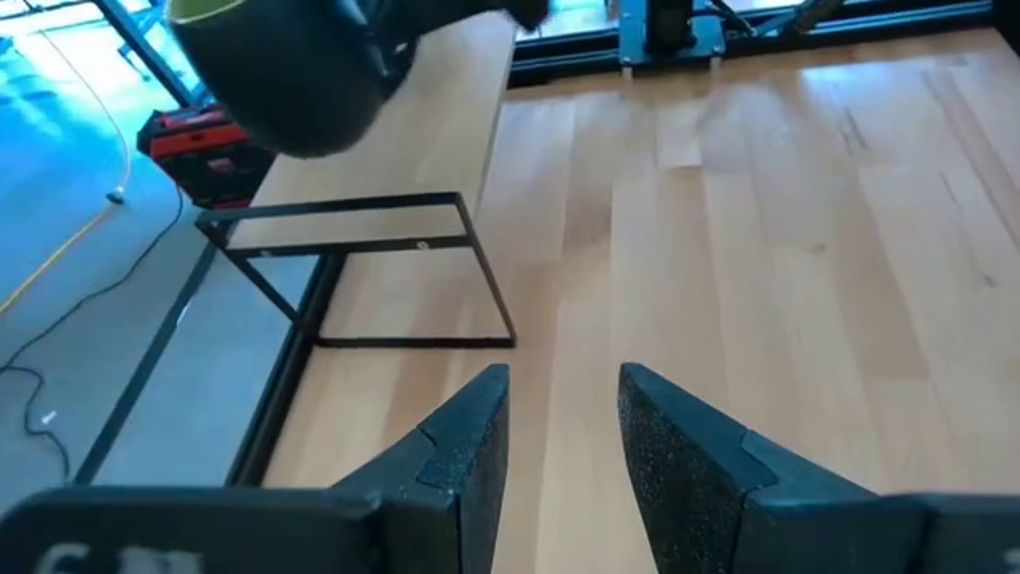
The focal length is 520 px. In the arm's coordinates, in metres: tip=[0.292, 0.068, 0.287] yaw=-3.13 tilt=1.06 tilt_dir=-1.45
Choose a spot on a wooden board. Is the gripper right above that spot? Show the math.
Wooden board: pixel (749, 224)
Going straight down, the gripper lands: below the picture
Error right in the picture ≈ 0.163 m
Error up in the picture ≈ 0.312 m
Picture right, in the arm's axes = (cos(yaw), sin(yaw)) = (cos(-3.13), sin(-3.13)) = (-1.000, -0.012)
Picture up, in the arm's axes = (-sin(yaw), cos(yaw)) = (0.012, -1.000)
Move = error right · picture right + error up · picture up = 0.163 · (-1.000, -0.012) + 0.312 · (0.012, -1.000) = (-0.159, -0.314) m
New position = tip + move = (0.292, 0.068) + (-0.159, -0.314) = (0.133, -0.246) m
Distance to move = √((-0.159)² + (-0.314)²) = 0.352 m
Lined up (within 0.02 m)? 0.352 ≥ 0.02, so no
